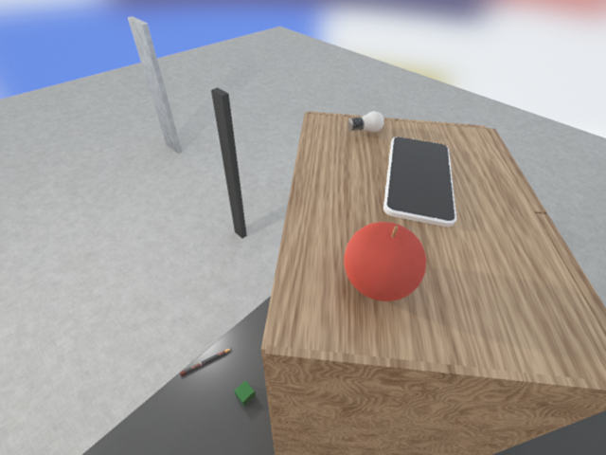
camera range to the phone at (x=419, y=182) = 36 cm
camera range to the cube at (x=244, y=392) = 69 cm
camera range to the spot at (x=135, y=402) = 154 cm
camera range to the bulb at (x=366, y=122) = 43 cm
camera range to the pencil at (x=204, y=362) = 75 cm
